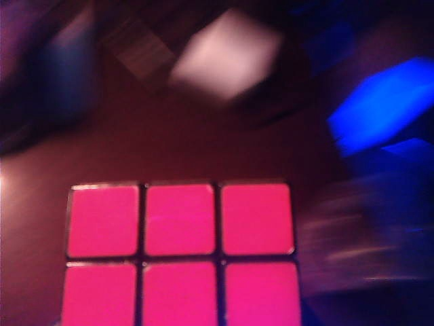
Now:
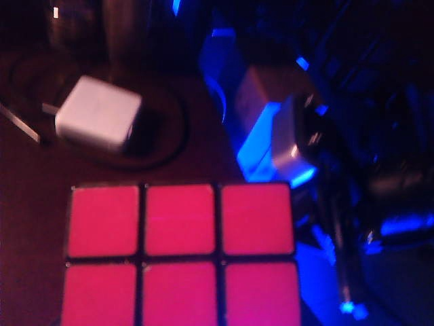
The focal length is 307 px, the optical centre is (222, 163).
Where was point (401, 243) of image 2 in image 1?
out of view
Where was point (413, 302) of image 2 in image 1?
out of view
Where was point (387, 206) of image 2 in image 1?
out of view
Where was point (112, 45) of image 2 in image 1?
out of view
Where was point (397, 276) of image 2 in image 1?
out of view
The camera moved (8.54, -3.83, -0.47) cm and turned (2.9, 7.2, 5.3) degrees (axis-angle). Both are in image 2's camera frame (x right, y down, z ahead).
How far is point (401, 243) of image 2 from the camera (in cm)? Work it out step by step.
Match in image 1: out of view, so can't triangulate
Estimated depth: about 22.9 cm
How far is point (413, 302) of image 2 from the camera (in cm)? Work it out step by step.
Match in image 1: out of view, so can't triangulate
Estimated depth: about 130.4 cm
